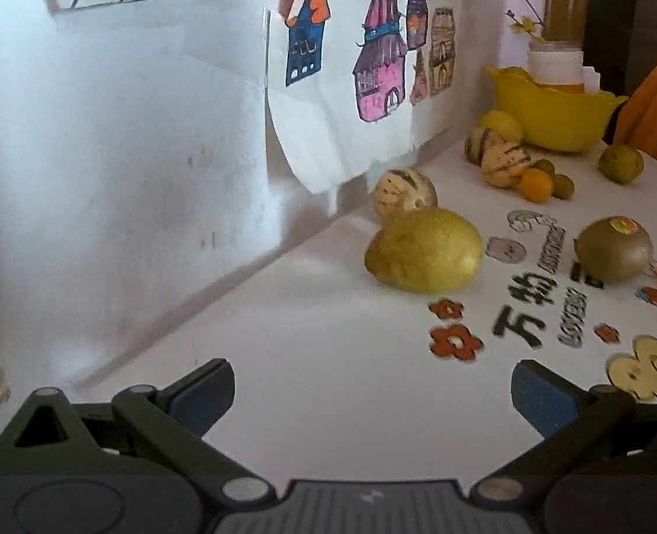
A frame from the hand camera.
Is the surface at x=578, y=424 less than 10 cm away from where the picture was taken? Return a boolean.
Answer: true
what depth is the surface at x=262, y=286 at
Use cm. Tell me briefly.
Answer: In this image, the depth of the surface at x=262, y=286 is roughly 27.3 cm.
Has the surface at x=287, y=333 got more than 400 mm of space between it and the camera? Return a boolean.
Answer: false
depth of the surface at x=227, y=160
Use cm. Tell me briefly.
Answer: In camera coordinates, the surface at x=227, y=160 has a depth of 24.3 cm.
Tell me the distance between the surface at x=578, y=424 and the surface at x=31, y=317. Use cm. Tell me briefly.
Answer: Between the surface at x=578, y=424 and the surface at x=31, y=317, the distance is 20.7 cm.
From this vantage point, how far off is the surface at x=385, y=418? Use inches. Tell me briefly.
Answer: The surface at x=385, y=418 has a depth from the camera of 7.6 in.
